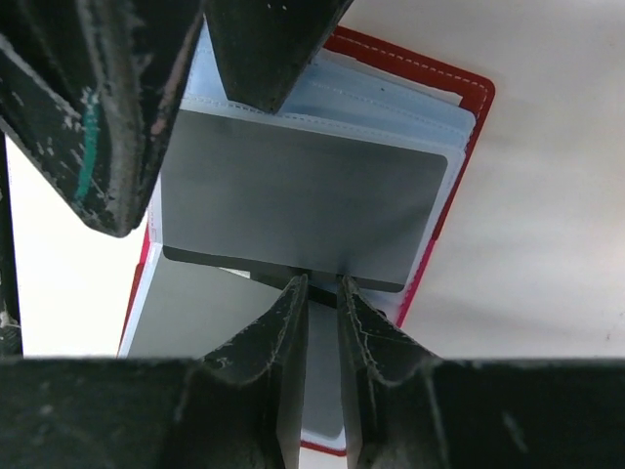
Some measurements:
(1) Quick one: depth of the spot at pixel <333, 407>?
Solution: 16.5 cm
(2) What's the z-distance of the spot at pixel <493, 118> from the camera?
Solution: 14.5 cm
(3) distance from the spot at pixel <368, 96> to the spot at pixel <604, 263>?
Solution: 11.0 cm
